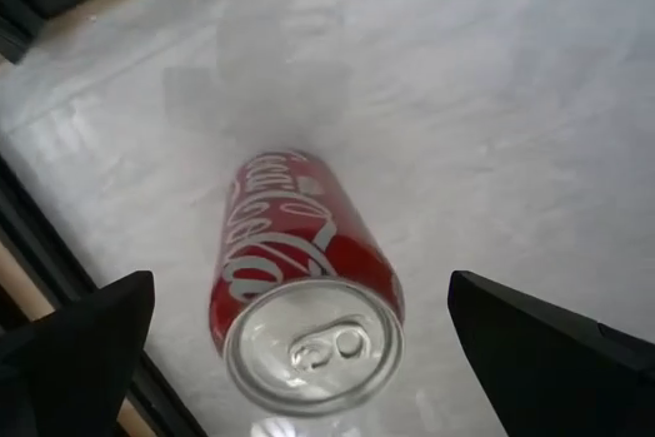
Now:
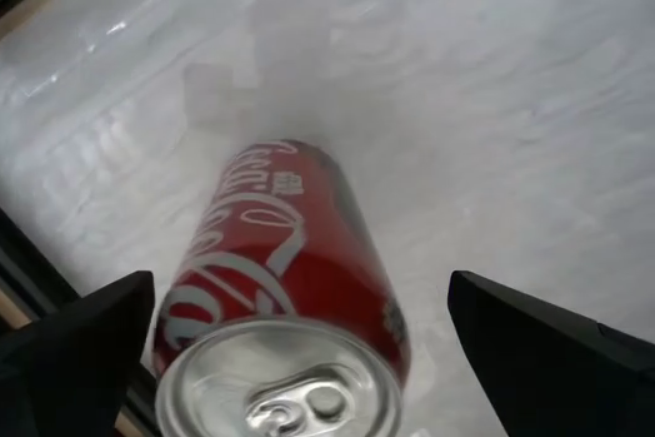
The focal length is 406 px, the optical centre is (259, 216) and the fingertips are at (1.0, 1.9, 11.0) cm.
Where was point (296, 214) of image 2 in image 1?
[325, 209]
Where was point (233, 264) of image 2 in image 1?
[287, 241]
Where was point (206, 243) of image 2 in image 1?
[256, 226]
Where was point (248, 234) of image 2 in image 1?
[293, 221]
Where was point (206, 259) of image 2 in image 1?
[262, 237]
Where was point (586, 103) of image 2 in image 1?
[529, 143]
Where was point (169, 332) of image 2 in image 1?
[235, 290]
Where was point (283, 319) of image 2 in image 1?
[329, 278]
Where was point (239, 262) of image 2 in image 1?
[292, 240]
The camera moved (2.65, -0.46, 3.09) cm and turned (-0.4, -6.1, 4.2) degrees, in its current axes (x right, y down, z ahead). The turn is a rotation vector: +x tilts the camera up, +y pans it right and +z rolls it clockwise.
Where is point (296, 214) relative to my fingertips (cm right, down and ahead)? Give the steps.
In image 1: (325, 209)
Lens distortion: small
Without the rotation = (325, 209) rotated by (0.4, 6.1, -4.2) degrees = (369, 199)
Parallax in x = 369 - 296 = 73 px
Pixels from centre = 369 - 259 = 110 px
Depth = (focal length × move right - pixels from centre × move ahead) / parallax = (406 × 2.65 - 110 × 3.09) / 73 = (1075.9 - 339.9) / 73 = 736 / 73 = 10.1 cm
Right of the camera = (x - centre x) × depth / focal length = (296 - 259) × 10.1 / 406 = 0.9 cm
Down from the camera = (y - centre y) × depth / focal length = (214 - 216) × 10.1 / 406 = 0.0 cm
From the fingertips = (right, down, depth) - fingertips = (0.9, 0.0, 10.1) - (1.0, 1.9, 11.0) = (-0.1, -1.9, -0.9) cm
If I closed now, would that point be between the fingertips? no
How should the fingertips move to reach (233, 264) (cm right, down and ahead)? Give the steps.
In image 1: (287, 241)
Lens distortion: small
Without the rotation = (287, 241) rotated by (0.4, 6.1, -4.2) degrees = (333, 235)
Parallax in x = 333 - 233 = 100 px
Pixels from centre = 333 - 259 = 74 px
Depth = (focal length × move right - pixels from centre × move ahead) / parallax = (406 × 2.65 - 74 × 3.09) / 100 = (1075.9 - 228.66) / 100 = 847.24 / 100 = 8.5 cm
Right of the camera = (x - centre x) × depth / focal length = (233 - 259) × 8.5 / 406 = -0.5 cm
Down from the camera = (y - centre y) × depth / focal length = (264 - 216) × 8.5 / 406 = 1.0 cm
From the fingertips = (right, down, depth) - fingertips = (-0.5, 1.0, 8.5) - (1.0, 1.9, 11.0) = (-1.5, -0.9, -2.5) cm
If I closed now, would that point be between the fingertips? maybe
